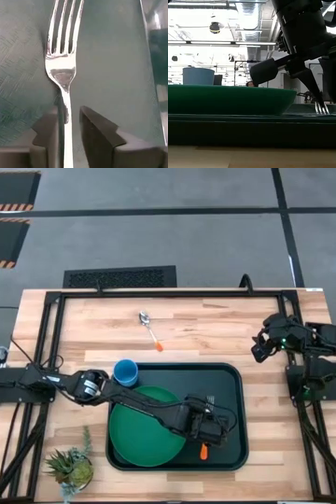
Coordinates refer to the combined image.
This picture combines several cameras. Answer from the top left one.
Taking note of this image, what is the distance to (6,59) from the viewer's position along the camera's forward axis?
4.54 inches

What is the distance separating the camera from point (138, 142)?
65mm

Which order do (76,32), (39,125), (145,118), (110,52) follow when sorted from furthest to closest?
(145,118), (110,52), (76,32), (39,125)

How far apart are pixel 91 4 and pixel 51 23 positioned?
4.5 centimetres

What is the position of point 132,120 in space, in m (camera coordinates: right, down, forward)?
(0.046, 0.035, 0.176)

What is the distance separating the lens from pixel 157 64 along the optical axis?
0.189 m

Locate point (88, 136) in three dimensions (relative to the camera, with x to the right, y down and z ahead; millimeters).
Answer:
(2, 26, 84)

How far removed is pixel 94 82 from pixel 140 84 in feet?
0.179

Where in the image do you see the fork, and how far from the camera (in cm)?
[64,56], 13.2 cm

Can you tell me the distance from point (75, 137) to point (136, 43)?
0.357 feet

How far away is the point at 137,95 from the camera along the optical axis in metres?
0.179

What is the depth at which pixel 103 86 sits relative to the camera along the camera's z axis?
15.9 cm

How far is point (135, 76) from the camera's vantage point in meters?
0.179

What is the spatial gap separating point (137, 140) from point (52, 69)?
3.18 inches

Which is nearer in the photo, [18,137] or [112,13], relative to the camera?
[18,137]

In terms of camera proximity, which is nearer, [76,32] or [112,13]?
[76,32]

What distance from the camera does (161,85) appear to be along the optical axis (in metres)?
0.191

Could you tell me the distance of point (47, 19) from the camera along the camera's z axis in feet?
0.429
